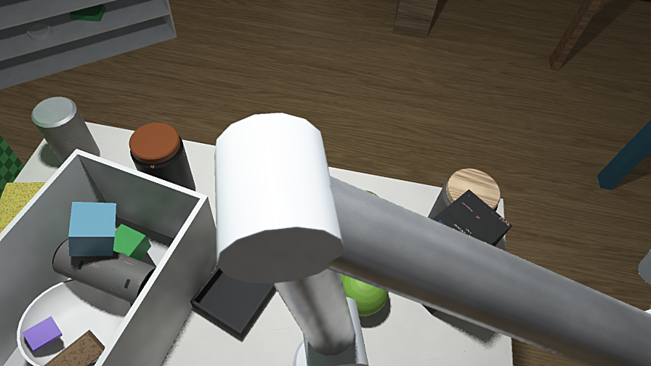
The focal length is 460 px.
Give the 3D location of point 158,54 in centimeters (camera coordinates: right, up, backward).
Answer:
(-80.9, 61.9, -220.7)

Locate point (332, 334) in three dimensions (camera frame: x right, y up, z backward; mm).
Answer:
(6, -140, -423)

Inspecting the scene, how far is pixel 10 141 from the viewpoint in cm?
185.3

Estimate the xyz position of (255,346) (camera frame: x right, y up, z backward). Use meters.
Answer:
(-0.101, -0.236, -0.659)

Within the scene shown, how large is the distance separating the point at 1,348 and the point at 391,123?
169.7cm

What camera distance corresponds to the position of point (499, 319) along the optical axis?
0.284 meters

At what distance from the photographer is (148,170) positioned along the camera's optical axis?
0.678 metres

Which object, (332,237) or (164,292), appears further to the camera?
(164,292)

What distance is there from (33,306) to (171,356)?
190 mm

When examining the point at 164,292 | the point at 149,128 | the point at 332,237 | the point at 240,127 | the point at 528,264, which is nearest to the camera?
the point at 332,237

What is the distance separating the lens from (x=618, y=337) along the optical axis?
300 mm

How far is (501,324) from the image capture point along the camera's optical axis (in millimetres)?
288

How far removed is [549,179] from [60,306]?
1871 millimetres

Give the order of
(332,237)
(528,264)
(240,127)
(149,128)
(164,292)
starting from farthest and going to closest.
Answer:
(149,128) → (164,292) → (528,264) → (240,127) → (332,237)

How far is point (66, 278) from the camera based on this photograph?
27.12 inches

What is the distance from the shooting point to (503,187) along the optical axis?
1899 mm

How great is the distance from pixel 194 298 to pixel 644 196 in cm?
198.7

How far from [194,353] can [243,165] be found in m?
0.498

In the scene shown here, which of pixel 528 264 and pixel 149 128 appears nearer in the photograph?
pixel 528 264

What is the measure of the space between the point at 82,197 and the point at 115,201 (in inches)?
2.11

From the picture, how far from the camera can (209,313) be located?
658 millimetres

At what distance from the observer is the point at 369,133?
2.018m
